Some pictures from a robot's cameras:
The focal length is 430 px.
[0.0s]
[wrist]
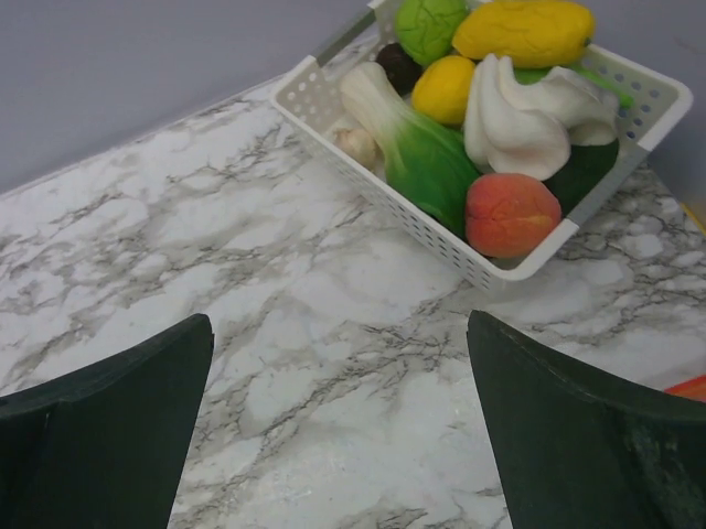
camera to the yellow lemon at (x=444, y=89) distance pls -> That's 0.389 m.
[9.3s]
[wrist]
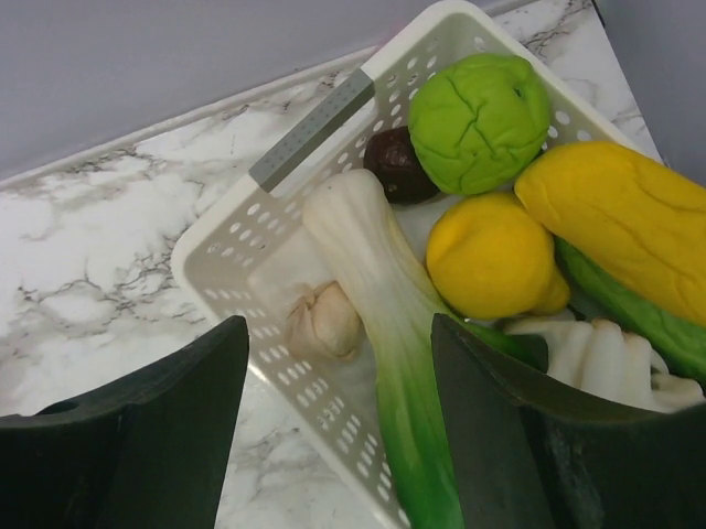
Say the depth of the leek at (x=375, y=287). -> Estimated at 0.238 m.
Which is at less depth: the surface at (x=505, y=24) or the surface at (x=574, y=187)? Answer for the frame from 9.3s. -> The closer one is the surface at (x=574, y=187).
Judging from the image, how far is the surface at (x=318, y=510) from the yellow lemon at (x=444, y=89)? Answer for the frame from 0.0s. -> Roughly 0.372 m.
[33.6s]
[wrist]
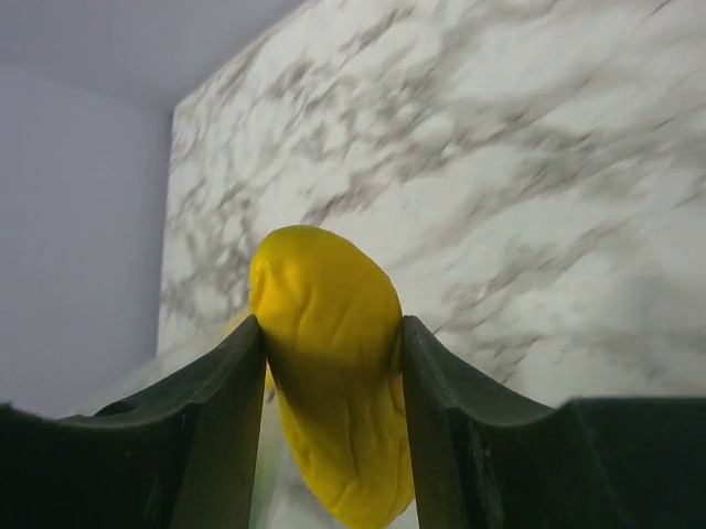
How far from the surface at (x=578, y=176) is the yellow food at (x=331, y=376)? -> Looks like 0.219 m.
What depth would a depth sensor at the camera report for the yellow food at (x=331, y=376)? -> 0.131 m from the camera.
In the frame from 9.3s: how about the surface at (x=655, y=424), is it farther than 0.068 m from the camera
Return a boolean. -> false
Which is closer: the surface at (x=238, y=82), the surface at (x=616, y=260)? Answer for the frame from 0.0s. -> That would be the surface at (x=616, y=260).
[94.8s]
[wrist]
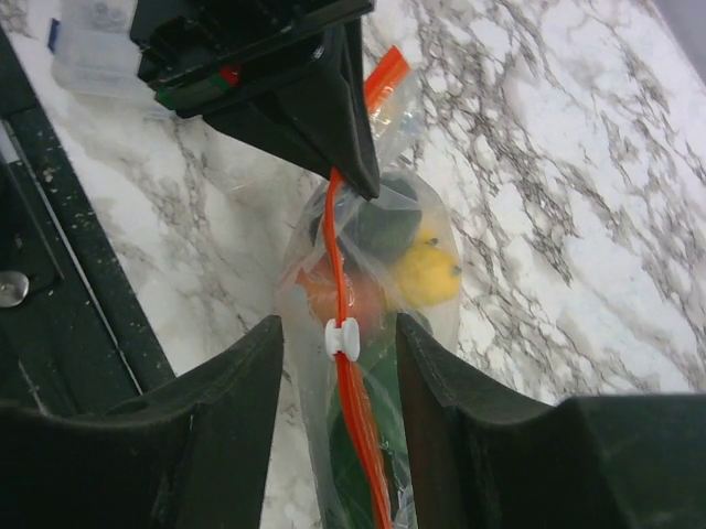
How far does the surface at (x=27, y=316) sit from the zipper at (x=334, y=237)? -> I'd say 0.301 m.
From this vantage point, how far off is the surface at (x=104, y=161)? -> Roughly 0.373 m.
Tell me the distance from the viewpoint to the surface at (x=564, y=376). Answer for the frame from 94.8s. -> The camera is 0.431 m from the surface at (x=564, y=376).
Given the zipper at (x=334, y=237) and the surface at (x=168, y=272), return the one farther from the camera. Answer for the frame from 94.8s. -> Probably the surface at (x=168, y=272).
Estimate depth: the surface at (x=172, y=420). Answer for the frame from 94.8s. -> The depth is 0.063 m.
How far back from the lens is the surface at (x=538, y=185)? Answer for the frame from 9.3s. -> That's 0.208 m.
